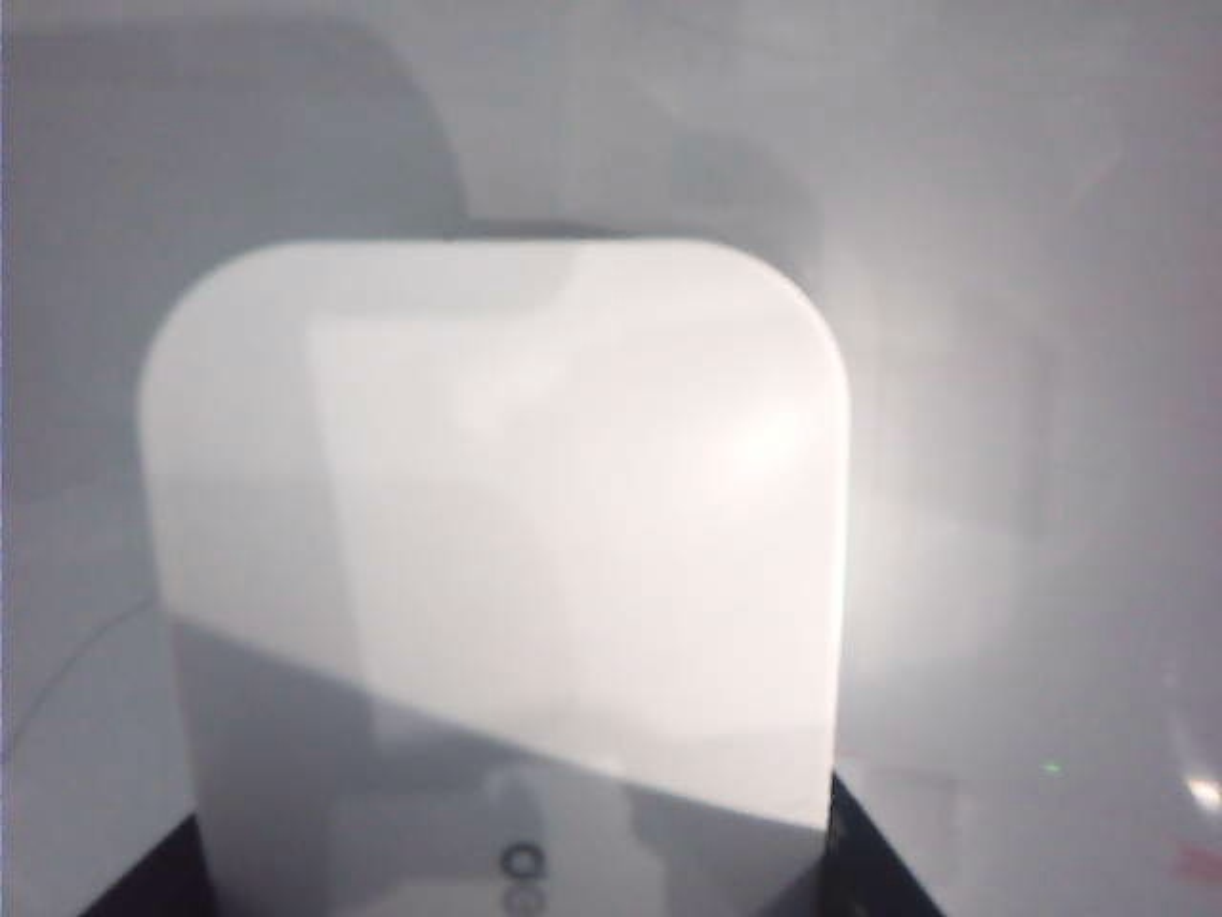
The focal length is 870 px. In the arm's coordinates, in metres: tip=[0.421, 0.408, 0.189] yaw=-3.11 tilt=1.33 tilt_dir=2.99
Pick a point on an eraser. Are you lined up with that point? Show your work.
Eraser: pixel (499, 537)
Going straight down, the gripper lands at: (540, 793)
Gap right in the picture ≈ 0.009 m, after correcting for the viewing angle (in raw pixels, the point is left of the landing spot)
Gap up in the picture ≈ 0.030 m
Picture right, in the arm's axes = (cos(yaw), sin(yaw)) = (cos(-3.11), sin(-3.11)) = (-1.000, -0.032)
Picture up, in the arm's axes = (-sin(yaw), cos(yaw)) = (0.032, -1.000)
Move = gap right × picture right + gap up × picture up = 0.009 × (-1.000, -0.032) + 0.030 × (0.032, -1.000) = (-0.008, -0.030) m
Goal = tip + move = (0.421, 0.408) + (-0.008, -0.030) = (0.413, 0.378) m
Distance to move = √((-0.008)² + (-0.030)²) = 0.031 m
Lined up (within 0.02 m)? 0.031 ≥ 0.02, so no
